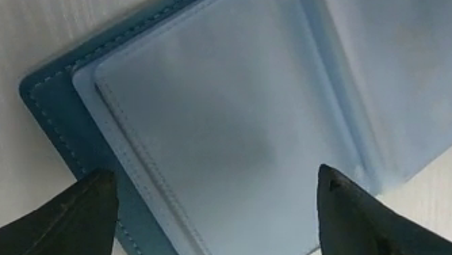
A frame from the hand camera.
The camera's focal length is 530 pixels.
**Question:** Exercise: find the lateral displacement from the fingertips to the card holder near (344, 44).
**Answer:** That's 40 mm right.

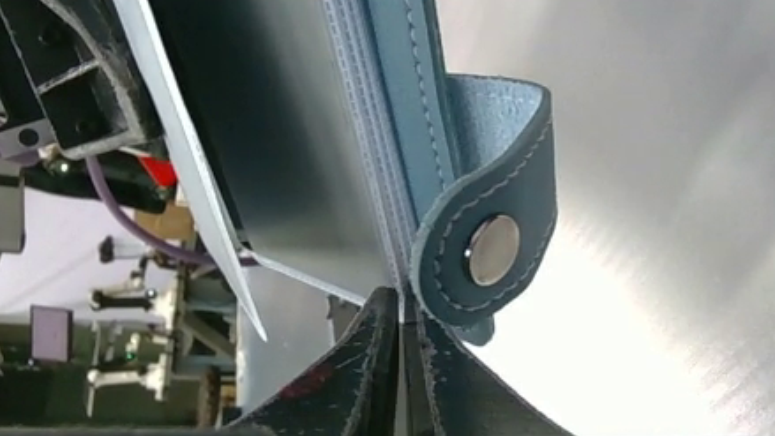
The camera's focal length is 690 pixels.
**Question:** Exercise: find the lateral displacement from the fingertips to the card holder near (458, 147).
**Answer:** That's 11 mm right.

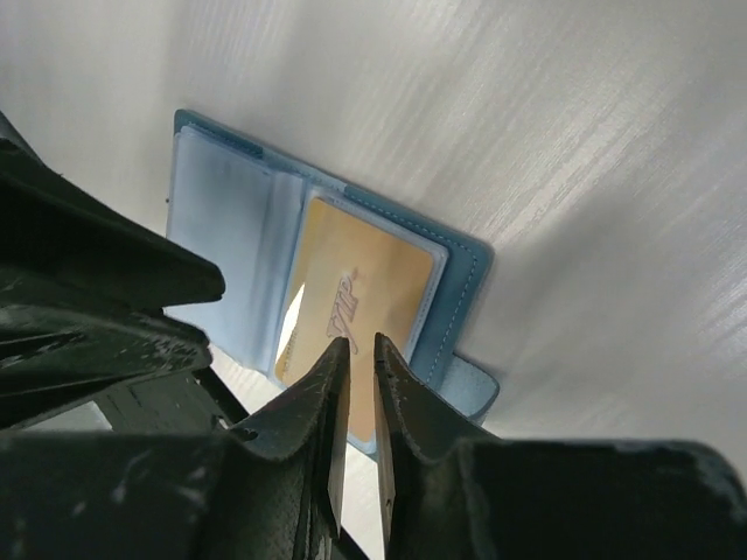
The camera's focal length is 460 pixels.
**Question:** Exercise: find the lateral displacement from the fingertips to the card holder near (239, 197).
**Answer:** That's 53 mm left.

